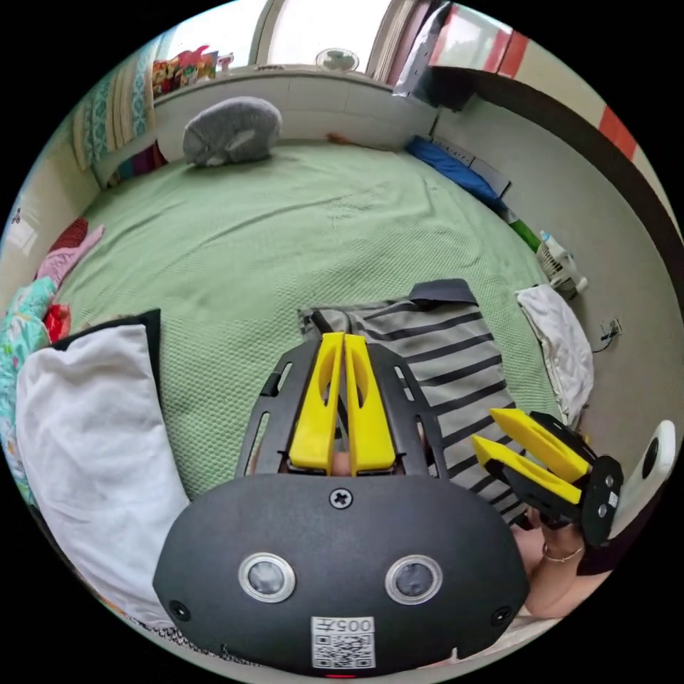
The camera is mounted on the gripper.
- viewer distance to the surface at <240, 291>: 11.9 inches
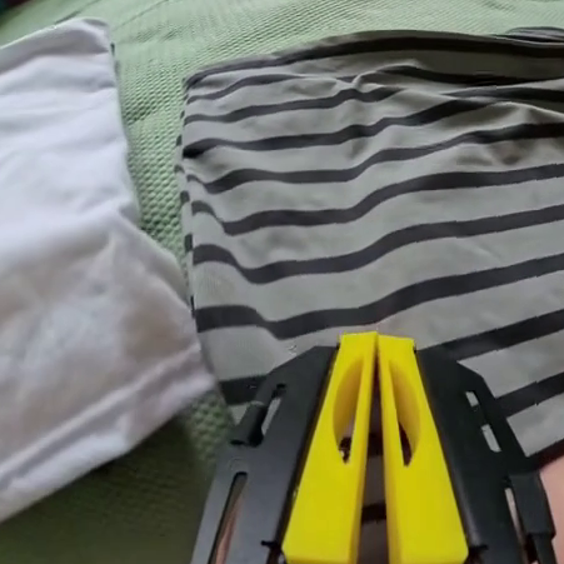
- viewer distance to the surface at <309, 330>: 8.6 inches
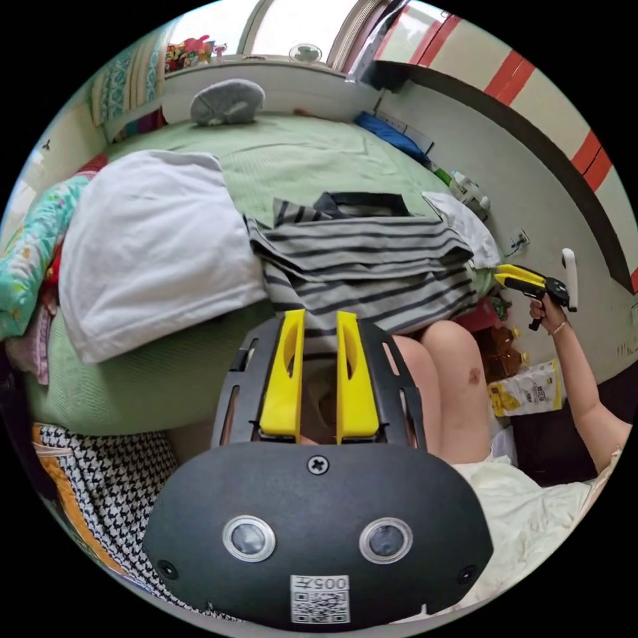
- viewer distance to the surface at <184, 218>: 8.1 inches
